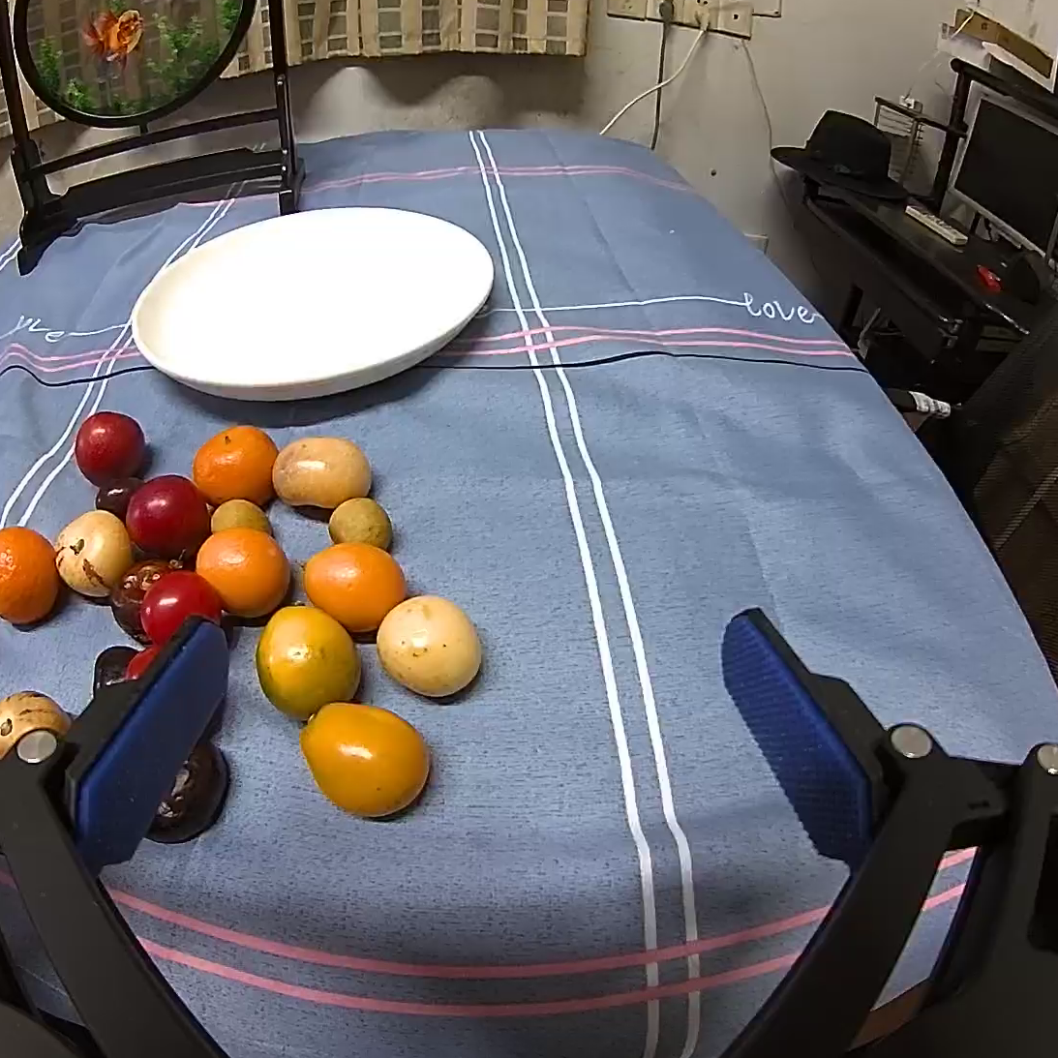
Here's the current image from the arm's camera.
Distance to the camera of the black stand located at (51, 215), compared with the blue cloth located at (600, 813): farther.
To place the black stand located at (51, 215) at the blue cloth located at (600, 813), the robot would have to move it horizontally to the right in the image.
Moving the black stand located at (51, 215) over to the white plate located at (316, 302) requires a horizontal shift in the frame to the right.
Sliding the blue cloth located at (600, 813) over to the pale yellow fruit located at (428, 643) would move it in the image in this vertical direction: up.
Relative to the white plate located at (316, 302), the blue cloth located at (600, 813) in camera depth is closer.
